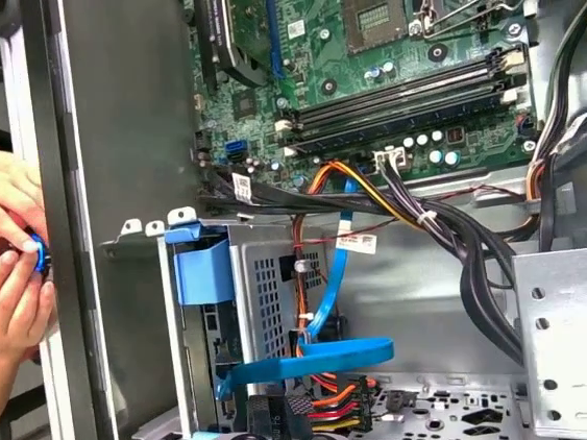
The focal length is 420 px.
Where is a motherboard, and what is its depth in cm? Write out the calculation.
Pixel: (306, 83)
Edges: (194, 95), (531, 95)
Apparent span = 531 - 194 = 337 px
True span ≈ 25.0 cm
Depth = focal length · true span / apparent span = 420 · 25.0 / 337 = 31.2 cm
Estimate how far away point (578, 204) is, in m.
0.19
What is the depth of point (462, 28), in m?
0.27
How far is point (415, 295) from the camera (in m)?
0.30
